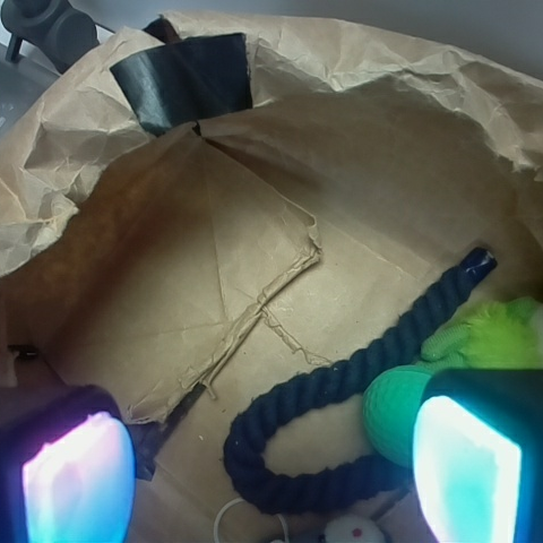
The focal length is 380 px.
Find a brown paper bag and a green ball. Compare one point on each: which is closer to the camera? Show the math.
Brown paper bag: at (231, 257), depth: about 19.6 cm
Green ball: at (391, 398), depth: about 14.5 cm
Comparison: 14.5 < 19.6
Answer: green ball
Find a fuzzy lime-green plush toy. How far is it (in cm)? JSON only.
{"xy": [519, 334], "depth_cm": 15.1}
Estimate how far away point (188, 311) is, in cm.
19.4
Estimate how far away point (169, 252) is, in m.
0.201
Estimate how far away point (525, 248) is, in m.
0.161
